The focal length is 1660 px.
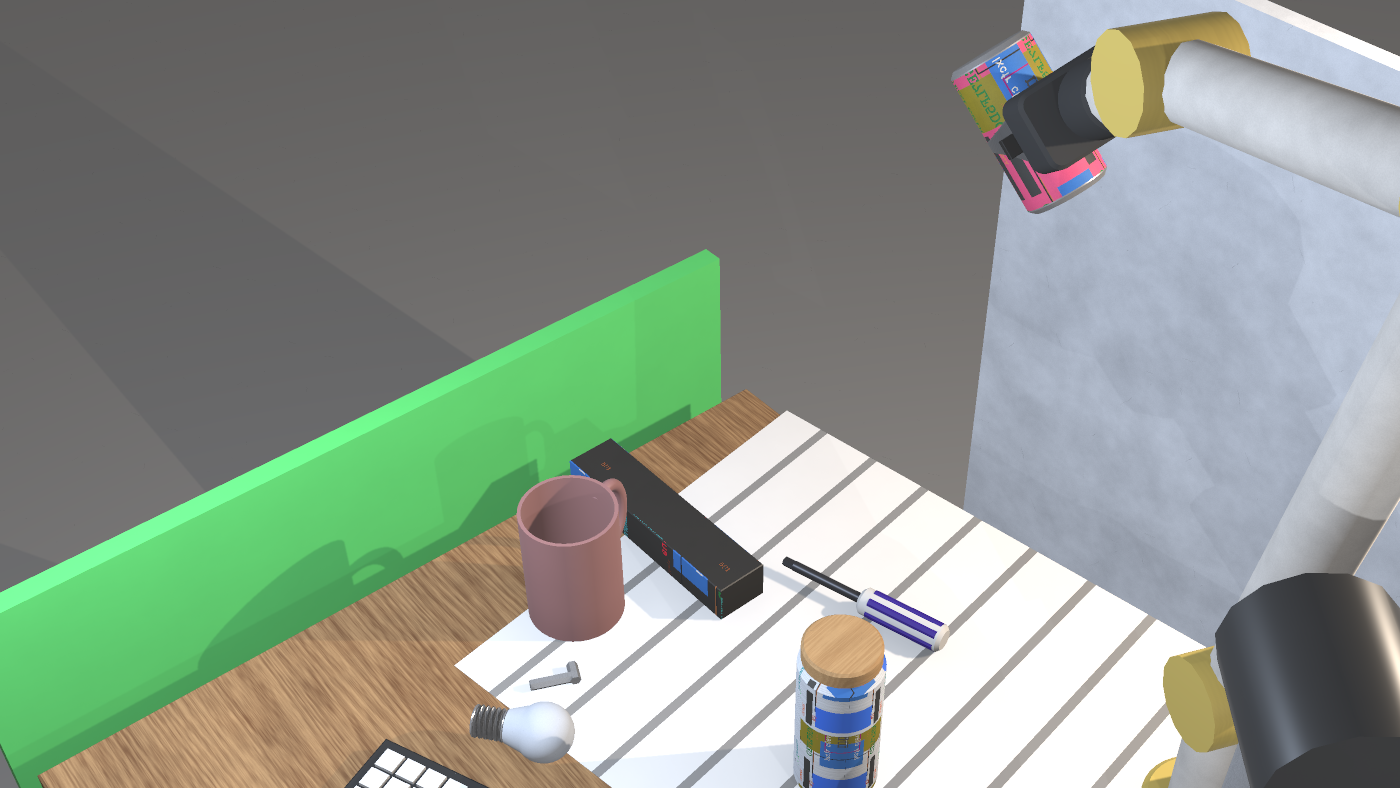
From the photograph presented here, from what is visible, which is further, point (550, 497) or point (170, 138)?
point (170, 138)

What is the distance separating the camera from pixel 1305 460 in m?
1.53

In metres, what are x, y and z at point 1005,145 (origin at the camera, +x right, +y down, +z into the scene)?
(0.208, -0.170, 1.132)

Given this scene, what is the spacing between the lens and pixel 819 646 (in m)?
1.14

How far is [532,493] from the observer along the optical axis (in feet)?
4.32

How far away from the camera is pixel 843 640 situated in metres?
1.14

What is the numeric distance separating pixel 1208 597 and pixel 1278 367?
315 mm

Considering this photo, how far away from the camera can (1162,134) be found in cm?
150.4

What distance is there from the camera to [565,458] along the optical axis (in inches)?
60.61

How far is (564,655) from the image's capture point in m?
1.33

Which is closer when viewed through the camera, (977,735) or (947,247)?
(977,735)

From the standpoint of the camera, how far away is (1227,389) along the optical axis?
61.99 inches

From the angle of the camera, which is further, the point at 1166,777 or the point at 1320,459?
the point at 1166,777

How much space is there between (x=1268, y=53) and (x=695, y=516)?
0.61 meters

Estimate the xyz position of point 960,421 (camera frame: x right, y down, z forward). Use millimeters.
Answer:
(413, 44, 2632)

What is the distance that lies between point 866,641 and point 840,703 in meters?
0.05

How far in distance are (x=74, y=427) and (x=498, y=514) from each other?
140.3 centimetres
